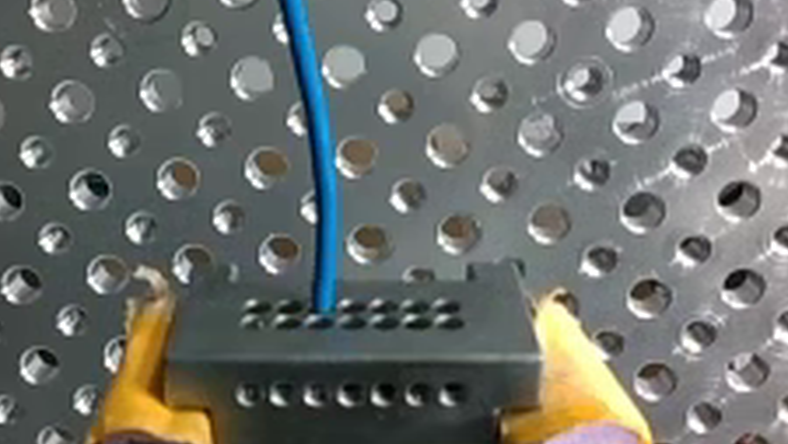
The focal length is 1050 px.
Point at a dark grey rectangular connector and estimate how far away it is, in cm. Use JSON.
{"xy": [394, 372], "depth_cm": 11.7}
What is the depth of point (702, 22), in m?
0.22
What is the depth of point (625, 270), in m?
0.23
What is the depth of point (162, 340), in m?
0.13
